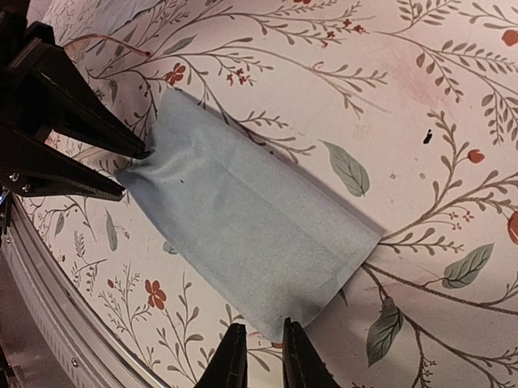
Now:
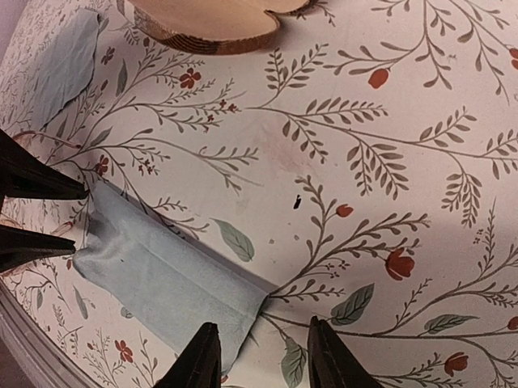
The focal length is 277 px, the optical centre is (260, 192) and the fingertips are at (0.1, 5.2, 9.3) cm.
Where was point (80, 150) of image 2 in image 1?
[148, 59]
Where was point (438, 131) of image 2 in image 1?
out of view
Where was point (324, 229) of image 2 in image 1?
[454, 172]
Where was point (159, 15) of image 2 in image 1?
out of view
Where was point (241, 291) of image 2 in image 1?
[351, 229]
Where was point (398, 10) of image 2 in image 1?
out of view
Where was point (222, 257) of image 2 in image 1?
[327, 187]
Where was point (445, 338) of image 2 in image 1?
out of view
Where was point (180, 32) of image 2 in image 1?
out of view
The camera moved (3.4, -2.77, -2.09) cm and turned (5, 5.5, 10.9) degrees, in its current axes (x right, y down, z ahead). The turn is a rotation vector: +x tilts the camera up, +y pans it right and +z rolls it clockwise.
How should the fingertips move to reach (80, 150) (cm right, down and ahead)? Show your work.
In image 1: (148, 59)
Lens distortion: too large to triangulate
Estimated depth: about 18.7 cm
Right of the camera: about -14.4 cm
Down from the camera: about -3.3 cm
From the fingertips = (right, down, depth) - fingertips = (-14.4, -3.3, 18.7) - (0.1, 5.2, 9.3) = (-14.5, -8.5, 9.4) cm
Is that point where the fingertips would close? no
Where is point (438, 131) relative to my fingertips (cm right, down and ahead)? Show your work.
In image 1: out of view, so can't triangulate
Estimated depth: about 9.6 cm
Right of the camera: about 7.4 cm
Down from the camera: about -2.5 cm
From the fingertips = (right, down, depth) - fingertips = (7.4, -2.5, 9.6) - (0.1, 5.2, 9.3) = (7.3, -7.7, 0.3) cm
Is that point where the fingertips would close? no
